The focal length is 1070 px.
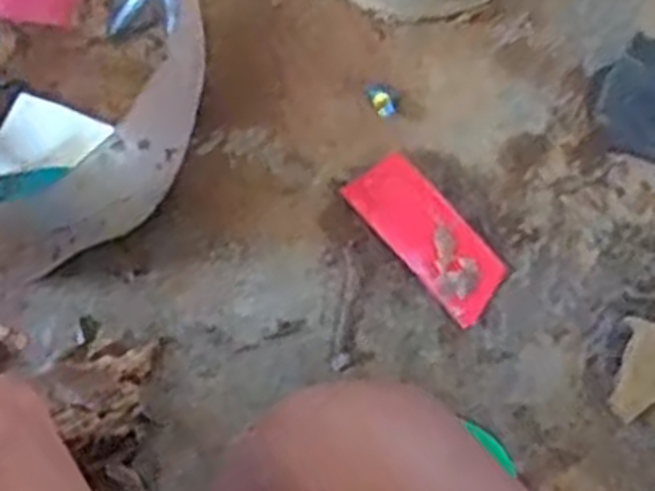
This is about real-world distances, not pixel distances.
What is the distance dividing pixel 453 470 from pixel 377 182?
259mm

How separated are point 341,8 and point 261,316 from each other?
216mm

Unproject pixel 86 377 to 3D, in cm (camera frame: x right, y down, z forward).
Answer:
(-13.6, 7.5, 60.0)

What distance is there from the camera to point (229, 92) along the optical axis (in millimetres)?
676

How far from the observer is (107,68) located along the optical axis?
0.67 metres

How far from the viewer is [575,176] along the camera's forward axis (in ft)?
2.20

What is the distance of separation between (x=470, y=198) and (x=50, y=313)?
0.26 meters

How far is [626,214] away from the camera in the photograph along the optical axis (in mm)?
661

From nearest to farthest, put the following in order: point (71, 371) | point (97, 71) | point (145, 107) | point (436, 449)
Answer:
point (436, 449) < point (145, 107) < point (71, 371) < point (97, 71)

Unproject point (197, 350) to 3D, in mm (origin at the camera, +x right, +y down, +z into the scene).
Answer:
(-76, 61, 620)

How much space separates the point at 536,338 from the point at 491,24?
0.720 feet

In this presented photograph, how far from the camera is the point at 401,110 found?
2.234 ft

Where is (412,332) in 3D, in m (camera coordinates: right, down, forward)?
(0.050, 0.051, 0.625)

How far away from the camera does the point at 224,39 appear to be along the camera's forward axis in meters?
0.68

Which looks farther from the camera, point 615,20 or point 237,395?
point 615,20

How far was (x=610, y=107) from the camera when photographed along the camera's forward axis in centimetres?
64.7

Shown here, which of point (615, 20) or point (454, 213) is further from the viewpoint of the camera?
point (615, 20)

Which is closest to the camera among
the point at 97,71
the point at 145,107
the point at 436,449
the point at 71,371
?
the point at 436,449

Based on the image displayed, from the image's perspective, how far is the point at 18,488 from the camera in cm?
32.1

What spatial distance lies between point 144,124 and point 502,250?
234 millimetres

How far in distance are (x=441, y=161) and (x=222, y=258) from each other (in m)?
0.15

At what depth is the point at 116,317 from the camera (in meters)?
0.62

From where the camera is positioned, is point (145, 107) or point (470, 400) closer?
point (145, 107)
